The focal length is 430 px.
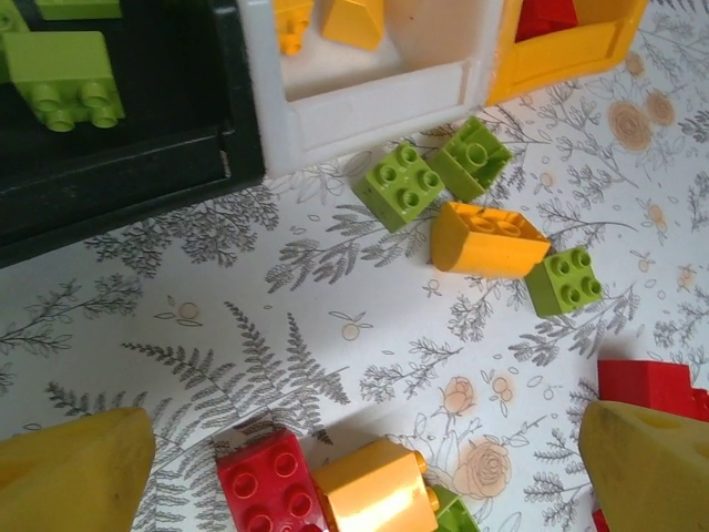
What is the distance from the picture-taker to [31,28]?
0.599 feet

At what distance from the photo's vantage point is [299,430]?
0.190 m

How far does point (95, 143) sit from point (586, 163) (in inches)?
11.13

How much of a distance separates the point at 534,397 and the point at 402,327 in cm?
8.6

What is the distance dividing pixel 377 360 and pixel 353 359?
0.012 meters

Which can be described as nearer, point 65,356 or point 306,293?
point 65,356

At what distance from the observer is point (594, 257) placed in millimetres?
269

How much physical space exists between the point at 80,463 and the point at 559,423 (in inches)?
9.21

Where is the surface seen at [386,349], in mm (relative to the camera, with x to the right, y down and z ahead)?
(14, 40, 211)

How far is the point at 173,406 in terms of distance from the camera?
0.175 meters

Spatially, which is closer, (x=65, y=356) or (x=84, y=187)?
(x=84, y=187)

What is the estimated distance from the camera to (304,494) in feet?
0.535

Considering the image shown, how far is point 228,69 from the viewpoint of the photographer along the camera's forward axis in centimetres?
14.4

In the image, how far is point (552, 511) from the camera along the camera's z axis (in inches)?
8.79

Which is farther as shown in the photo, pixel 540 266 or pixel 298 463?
pixel 540 266

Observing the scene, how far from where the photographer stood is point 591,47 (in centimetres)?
25.0

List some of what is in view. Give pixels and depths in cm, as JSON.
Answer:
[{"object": "red brick", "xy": [269, 483], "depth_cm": 16.4}]

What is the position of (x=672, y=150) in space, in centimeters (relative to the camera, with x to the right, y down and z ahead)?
(23.4, -8.7, 31.7)
